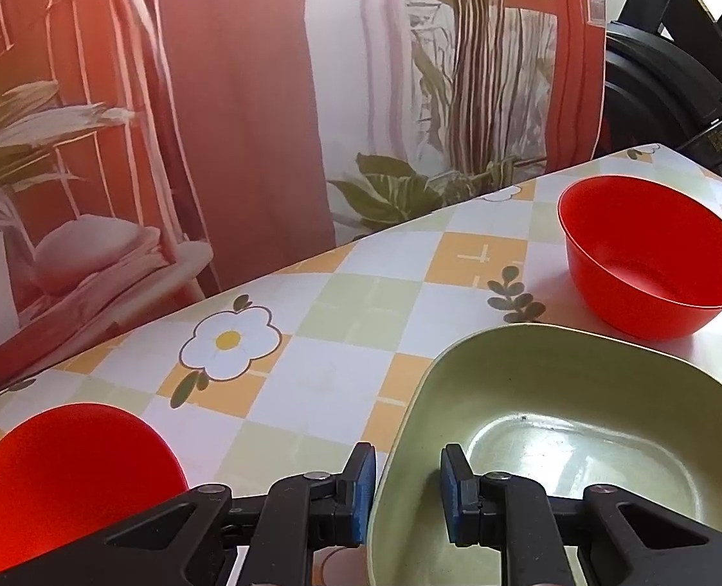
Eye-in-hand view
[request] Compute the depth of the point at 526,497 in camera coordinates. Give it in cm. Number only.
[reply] 8.9
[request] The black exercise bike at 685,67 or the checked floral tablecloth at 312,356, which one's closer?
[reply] checked floral tablecloth
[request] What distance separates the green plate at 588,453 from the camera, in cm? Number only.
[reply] 16.2
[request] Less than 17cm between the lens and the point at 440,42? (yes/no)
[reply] no
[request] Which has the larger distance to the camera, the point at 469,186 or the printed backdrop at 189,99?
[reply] point at 469,186
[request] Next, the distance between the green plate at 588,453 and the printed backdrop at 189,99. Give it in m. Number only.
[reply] 0.325
